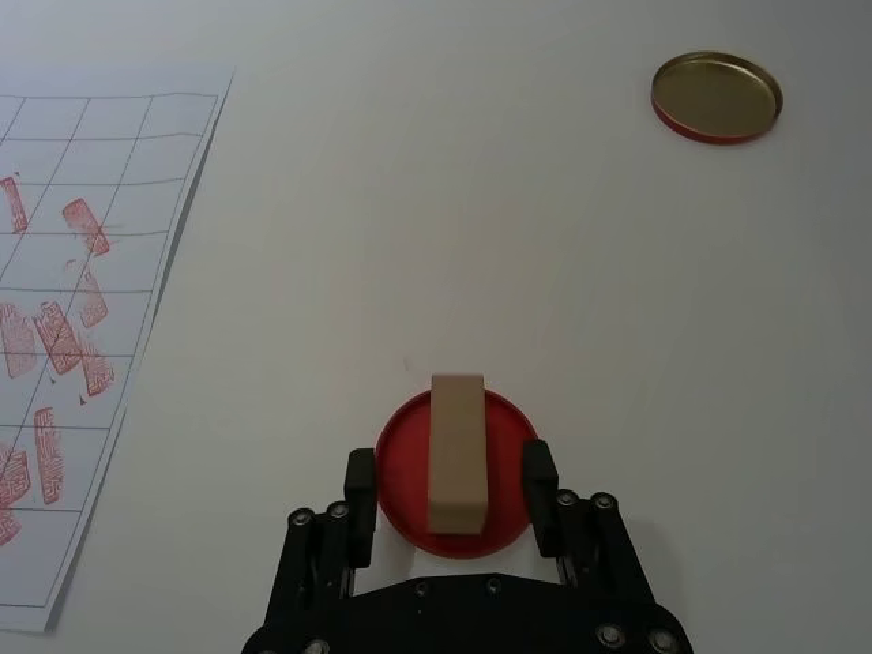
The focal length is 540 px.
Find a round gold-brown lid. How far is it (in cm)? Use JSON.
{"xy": [717, 97], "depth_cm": 26.6}
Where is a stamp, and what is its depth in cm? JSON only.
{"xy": [457, 454], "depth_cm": 16.4}
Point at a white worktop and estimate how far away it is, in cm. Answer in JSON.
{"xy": [409, 230], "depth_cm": 24.8}
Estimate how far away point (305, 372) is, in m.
0.222
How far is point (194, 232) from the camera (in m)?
0.257
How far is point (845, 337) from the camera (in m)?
0.213
